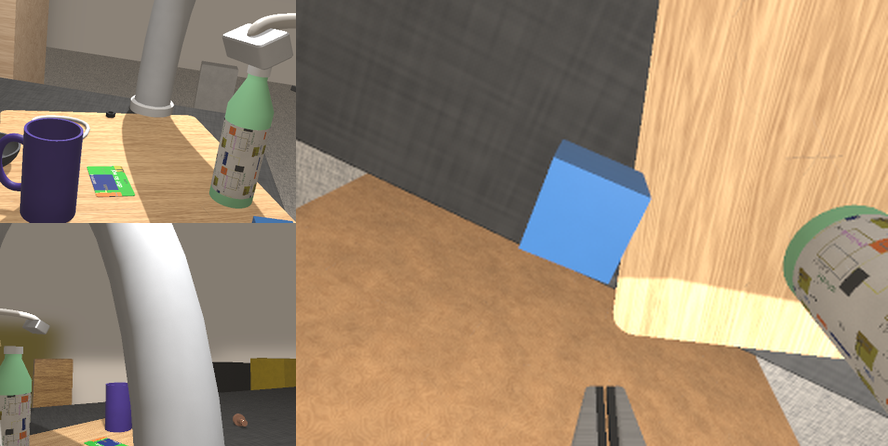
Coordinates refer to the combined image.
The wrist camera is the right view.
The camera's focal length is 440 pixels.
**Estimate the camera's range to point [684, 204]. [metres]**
Point [684, 204] sits about 0.248 metres away.

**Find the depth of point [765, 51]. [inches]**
Around 8.7 inches.

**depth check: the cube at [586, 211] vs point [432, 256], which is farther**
Point [432, 256].

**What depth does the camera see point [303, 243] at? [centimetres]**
Roughly 56.5 centimetres from the viewpoint.

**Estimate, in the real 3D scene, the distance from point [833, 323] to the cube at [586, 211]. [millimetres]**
Around 120 millimetres.

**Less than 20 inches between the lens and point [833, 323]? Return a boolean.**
true

